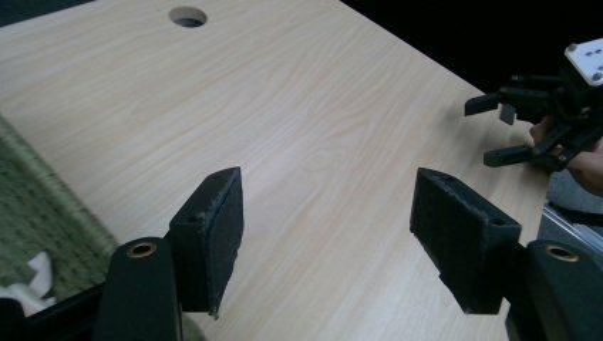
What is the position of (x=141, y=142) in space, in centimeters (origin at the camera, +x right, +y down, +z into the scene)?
(-15.3, -2.7, 29.4)

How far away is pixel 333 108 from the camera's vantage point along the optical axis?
0.386 m

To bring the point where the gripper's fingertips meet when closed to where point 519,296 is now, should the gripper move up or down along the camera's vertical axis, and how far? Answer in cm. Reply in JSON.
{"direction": "down", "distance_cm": 2.0}

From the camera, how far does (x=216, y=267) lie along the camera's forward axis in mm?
75

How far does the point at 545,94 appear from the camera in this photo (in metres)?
0.355

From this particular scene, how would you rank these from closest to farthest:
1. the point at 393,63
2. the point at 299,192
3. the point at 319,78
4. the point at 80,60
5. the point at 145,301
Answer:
1. the point at 145,301
2. the point at 299,192
3. the point at 80,60
4. the point at 319,78
5. the point at 393,63

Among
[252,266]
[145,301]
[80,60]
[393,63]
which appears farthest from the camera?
[393,63]

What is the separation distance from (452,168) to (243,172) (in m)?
0.253

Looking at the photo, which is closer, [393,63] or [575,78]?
[575,78]

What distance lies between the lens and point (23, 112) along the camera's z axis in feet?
0.930

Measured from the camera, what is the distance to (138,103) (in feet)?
1.048

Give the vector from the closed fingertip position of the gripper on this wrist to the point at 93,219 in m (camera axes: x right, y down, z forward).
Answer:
(-0.104, 0.015, 0.025)

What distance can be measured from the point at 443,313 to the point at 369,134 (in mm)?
205

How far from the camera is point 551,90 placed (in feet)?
1.163

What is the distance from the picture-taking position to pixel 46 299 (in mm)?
208

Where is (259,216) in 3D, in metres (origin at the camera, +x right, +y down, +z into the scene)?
(-0.039, 0.042, 0.283)

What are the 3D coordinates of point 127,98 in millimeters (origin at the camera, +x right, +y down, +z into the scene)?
(-181, -75, 319)

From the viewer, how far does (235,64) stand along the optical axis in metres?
0.385

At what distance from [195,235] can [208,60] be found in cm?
35.5

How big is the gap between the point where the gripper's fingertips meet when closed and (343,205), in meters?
0.204

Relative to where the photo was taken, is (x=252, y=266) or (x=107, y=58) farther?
(x=107, y=58)

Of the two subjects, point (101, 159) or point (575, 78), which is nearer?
point (101, 159)

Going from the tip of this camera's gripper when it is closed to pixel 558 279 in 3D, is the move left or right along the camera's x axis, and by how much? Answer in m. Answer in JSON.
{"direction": "right", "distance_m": 0.038}

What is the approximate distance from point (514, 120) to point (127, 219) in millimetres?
512

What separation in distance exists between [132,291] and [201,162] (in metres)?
0.254

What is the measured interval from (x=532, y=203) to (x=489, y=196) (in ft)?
0.200

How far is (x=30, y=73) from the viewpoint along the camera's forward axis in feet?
1.012
